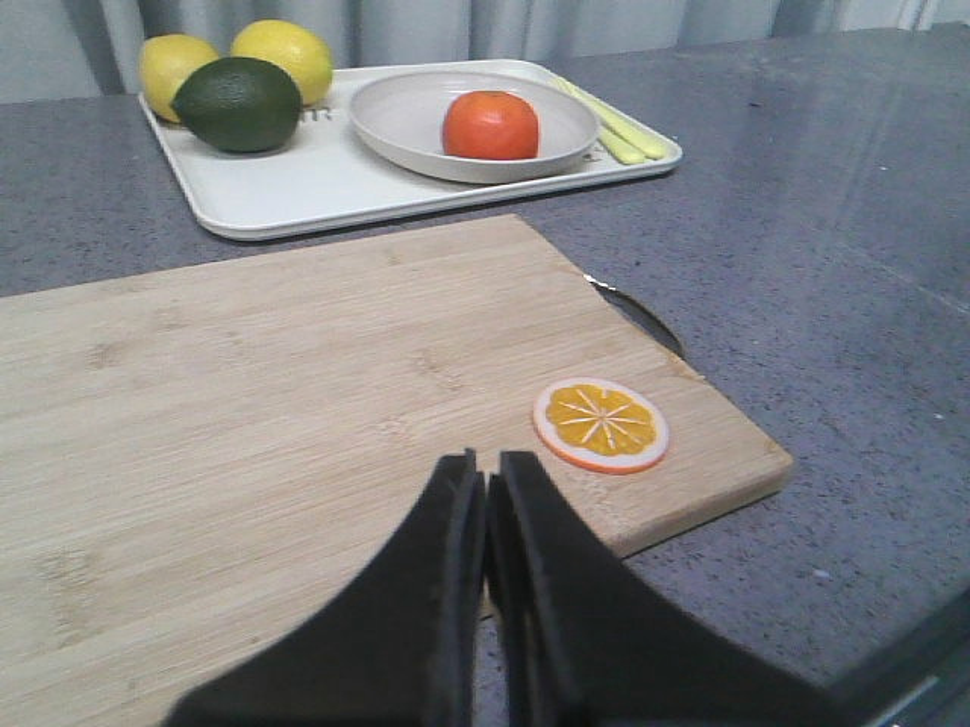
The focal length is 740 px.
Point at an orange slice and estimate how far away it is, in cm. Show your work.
Pixel: (602, 426)
Opposite edges: (534, 409), (667, 442)
Apparent size = √((667 − 534)² + (442 − 409)²) = 137 px
Physical size ≈ 5.7 cm
Depth = focal length × physical size / apparent size = 740 × 5.7 / 137 = 30.8 cm
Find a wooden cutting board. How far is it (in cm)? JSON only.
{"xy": [275, 411], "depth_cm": 31.2}
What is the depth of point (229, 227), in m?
0.436
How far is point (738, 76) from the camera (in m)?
0.835
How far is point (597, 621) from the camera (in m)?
0.072
